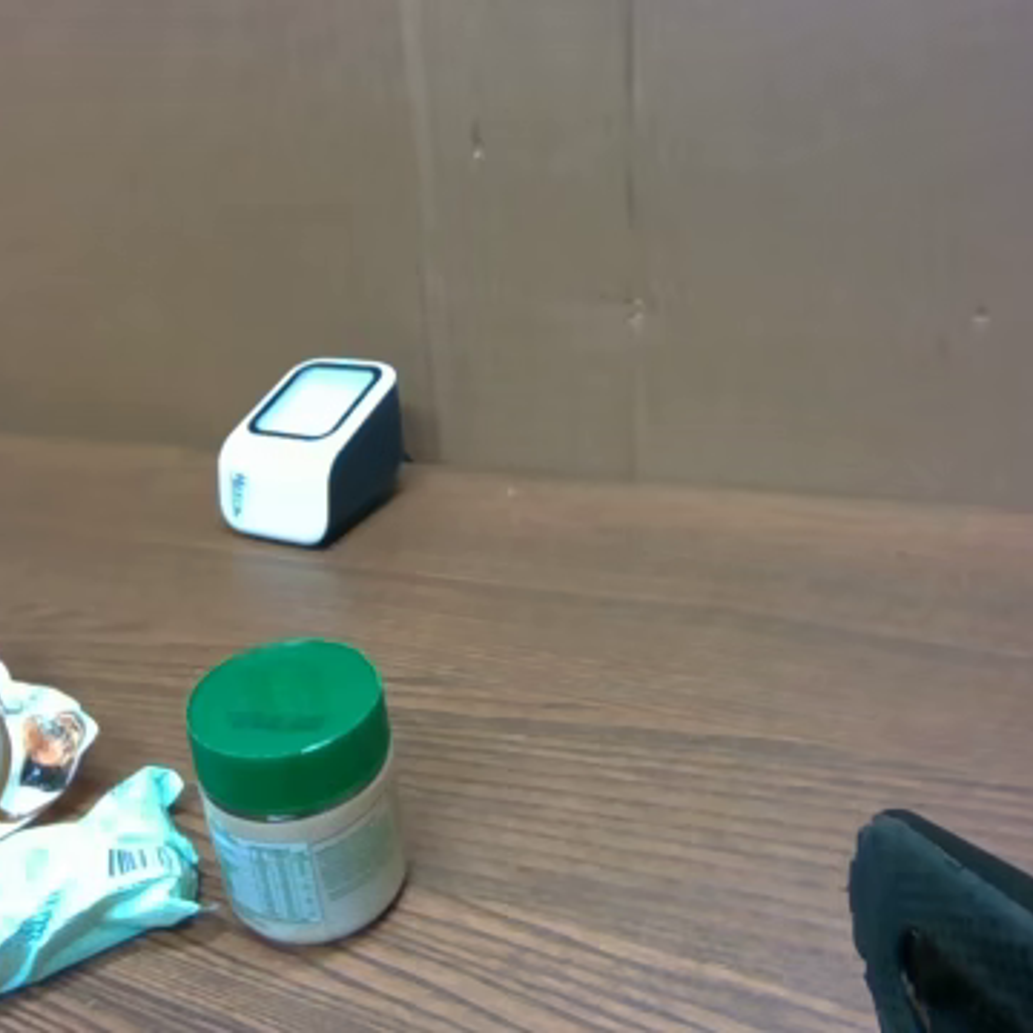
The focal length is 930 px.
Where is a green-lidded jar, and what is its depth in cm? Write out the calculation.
Position in the image: (285, 707)
Edge pixels: (275, 643), (324, 940)
Apparent span = sqrt((324 - 275)^2 + (940 - 643)^2) = 301 px
True span ≈ 10.1 cm
Distance from the camera = focal length * true span / apparent span = 930 * 10.1 / 301 = 31.2 cm
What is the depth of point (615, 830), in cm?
35.2
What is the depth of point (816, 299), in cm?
55.1
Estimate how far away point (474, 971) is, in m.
0.302
